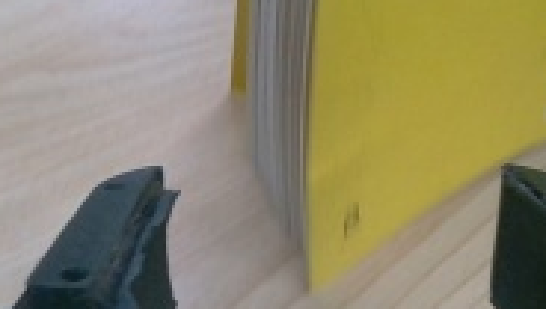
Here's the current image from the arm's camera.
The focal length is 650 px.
1. How far is the spot at pixel (348, 108) from where the picture was taken?
~14.8 centimetres
2. How far into the scene is the spot at pixel (422, 292), counting from the camera?
~19.3 centimetres
3. Quick one: depth of the spot at pixel (123, 108)?
~21.3 centimetres
4. The spot at pixel (179, 66) further away than the spot at pixel (7, 227)?
Yes
5. Is the spot at pixel (538, 81) nearer than 12 centimetres to the camera or not?
No
6. How far is the spot at pixel (176, 176) from where the picture was taken?
~20.1 centimetres
